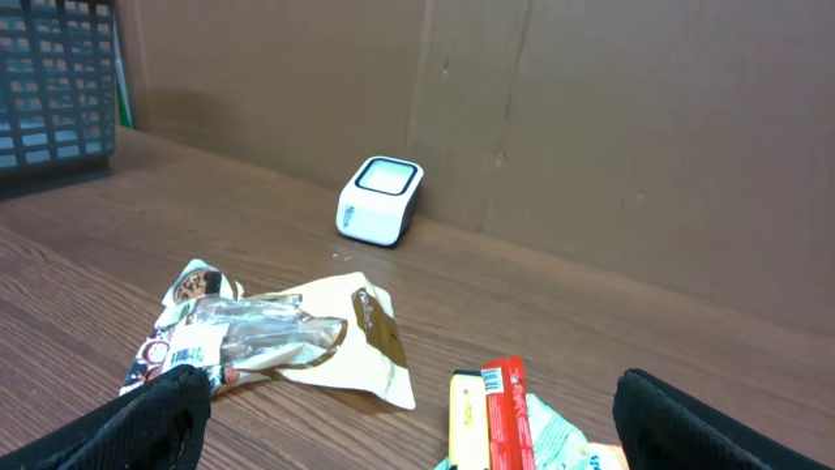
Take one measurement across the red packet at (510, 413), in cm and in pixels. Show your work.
Real span ≈ 2.6 cm
Opposite edges: (488, 417), (526, 412)
Span in the image = sqrt((526 - 488)^2 + (417 - 412)^2) = 38 px
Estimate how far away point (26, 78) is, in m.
0.509
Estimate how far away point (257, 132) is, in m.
0.793
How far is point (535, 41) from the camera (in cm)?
54.0
